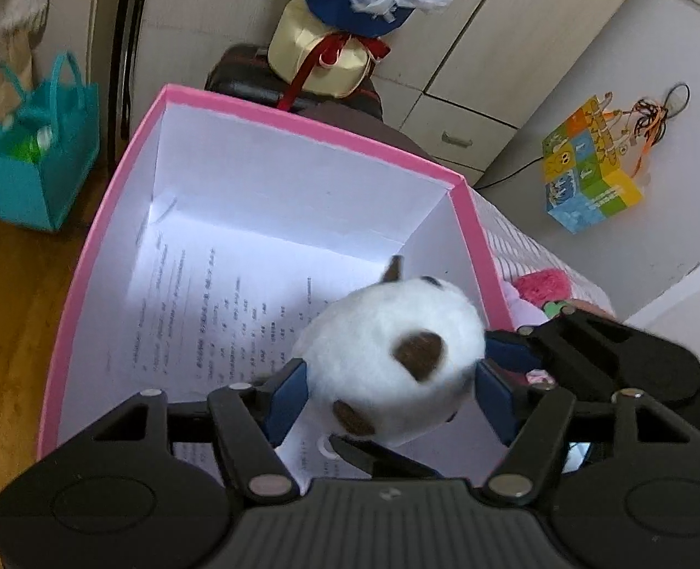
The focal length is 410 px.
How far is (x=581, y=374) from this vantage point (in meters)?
0.148

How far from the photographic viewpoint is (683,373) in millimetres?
127

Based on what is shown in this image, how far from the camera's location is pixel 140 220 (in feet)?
0.766

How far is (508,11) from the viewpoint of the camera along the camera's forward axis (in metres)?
0.749

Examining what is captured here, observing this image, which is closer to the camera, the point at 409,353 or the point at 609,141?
the point at 409,353

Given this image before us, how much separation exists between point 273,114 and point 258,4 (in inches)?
27.08

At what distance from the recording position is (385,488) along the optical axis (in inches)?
2.37

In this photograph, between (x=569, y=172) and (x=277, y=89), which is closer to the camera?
(x=277, y=89)

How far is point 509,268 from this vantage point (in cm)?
42.1

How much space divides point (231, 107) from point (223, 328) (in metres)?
0.136

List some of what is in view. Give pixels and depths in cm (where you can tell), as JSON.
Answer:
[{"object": "pink plush", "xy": [539, 284], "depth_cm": 35.8}, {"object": "colourful cube box", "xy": [592, 168], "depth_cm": 70.7}, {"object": "open pink box", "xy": [295, 125], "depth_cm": 22.7}, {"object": "teal bag", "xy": [37, 164]}]

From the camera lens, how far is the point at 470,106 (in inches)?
39.41

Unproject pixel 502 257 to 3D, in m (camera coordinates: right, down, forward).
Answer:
(0.170, -0.030, 0.434)

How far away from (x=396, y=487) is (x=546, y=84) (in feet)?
3.889

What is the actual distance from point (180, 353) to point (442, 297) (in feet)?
0.549

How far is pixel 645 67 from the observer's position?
688 millimetres

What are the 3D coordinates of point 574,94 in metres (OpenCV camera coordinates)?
(0.607, -0.524, 0.913)

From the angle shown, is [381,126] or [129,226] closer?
[129,226]
